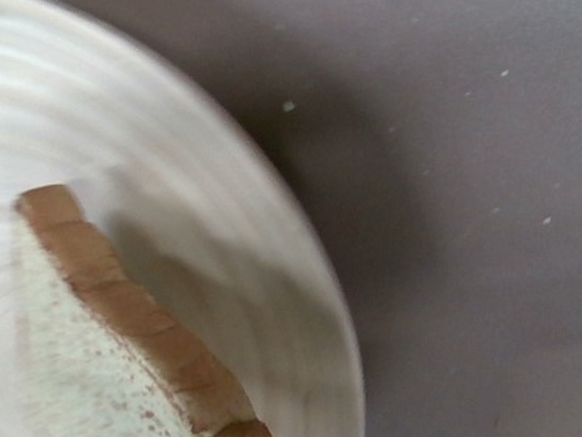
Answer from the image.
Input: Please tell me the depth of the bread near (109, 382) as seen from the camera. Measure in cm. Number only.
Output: 16.6
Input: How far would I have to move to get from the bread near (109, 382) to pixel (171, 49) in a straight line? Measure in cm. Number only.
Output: 11.8
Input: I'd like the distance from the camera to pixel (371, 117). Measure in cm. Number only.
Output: 20.9
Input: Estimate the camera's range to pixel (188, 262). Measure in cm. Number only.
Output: 21.6
